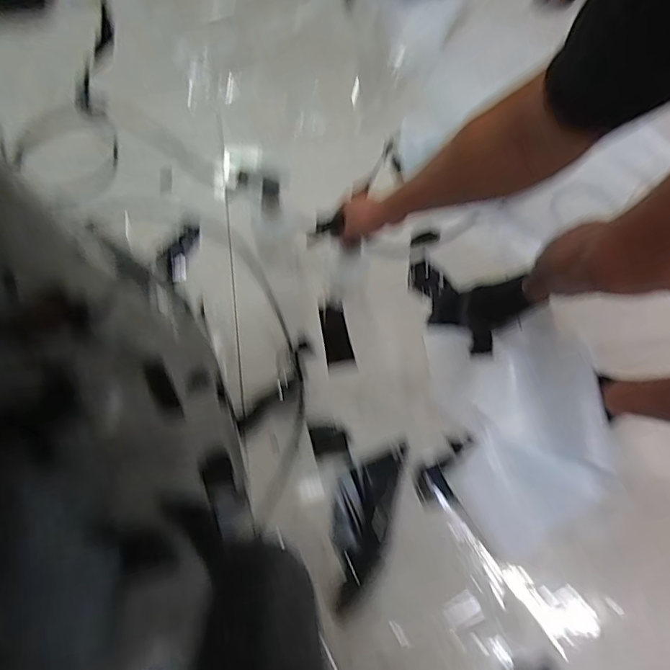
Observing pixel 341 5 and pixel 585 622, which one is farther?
pixel 341 5

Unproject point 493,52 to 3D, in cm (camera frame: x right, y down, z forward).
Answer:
(40.2, -71.5, 118.1)

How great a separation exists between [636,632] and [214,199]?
1203 mm

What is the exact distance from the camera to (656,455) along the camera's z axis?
0.856 m

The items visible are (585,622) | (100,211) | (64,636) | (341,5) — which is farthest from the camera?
(341,5)

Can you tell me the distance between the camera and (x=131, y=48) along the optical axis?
116.6 centimetres

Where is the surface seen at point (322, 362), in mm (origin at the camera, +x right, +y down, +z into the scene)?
(-25, 54, 940)

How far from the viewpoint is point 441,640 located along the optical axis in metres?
0.846

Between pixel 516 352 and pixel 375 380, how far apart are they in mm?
295

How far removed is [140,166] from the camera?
1.068m

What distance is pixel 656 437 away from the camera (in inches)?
34.17

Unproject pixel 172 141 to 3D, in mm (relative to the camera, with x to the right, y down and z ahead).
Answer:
(-383, -457, 1100)

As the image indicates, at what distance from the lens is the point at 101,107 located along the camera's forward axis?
1009mm

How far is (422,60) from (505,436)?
999mm

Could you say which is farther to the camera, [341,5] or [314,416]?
[341,5]

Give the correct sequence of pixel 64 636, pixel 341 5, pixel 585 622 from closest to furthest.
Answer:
pixel 64 636
pixel 585 622
pixel 341 5

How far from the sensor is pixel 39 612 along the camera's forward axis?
468mm

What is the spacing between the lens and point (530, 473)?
885 mm

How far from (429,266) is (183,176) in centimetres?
61.2

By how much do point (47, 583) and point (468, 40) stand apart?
135.6 centimetres

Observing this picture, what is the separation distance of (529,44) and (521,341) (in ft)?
2.634

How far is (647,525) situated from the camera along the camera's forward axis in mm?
850

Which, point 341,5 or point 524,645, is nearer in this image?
point 524,645
